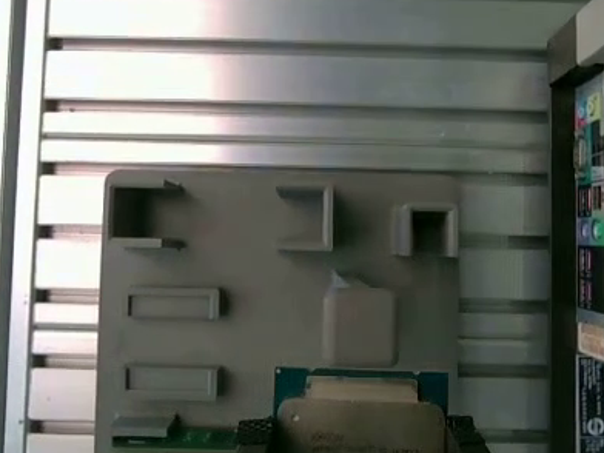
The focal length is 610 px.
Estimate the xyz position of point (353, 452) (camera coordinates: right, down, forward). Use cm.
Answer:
(1.3, 5.6, 15.4)

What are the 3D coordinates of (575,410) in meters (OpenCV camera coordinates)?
(0.161, 0.108, 0.357)

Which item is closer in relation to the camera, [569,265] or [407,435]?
[407,435]

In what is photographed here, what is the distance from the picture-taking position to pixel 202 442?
0.352m

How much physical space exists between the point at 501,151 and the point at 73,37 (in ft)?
0.926

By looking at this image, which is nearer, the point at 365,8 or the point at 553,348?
the point at 553,348

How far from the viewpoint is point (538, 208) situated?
14.86 inches

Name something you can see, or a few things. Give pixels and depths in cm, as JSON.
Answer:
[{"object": "grey tray", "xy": [219, 355], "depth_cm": 37.4}]

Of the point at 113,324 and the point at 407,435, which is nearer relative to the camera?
the point at 407,435

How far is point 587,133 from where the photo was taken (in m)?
0.343

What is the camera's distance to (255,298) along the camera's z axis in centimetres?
37.5

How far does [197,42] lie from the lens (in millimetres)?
387

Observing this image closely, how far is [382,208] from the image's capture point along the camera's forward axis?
1.232ft

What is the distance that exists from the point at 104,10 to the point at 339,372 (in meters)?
0.310

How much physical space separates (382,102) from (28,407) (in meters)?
0.291

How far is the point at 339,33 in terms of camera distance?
0.384 m

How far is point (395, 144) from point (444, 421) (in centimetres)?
25.1

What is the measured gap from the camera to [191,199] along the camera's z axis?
37.8cm
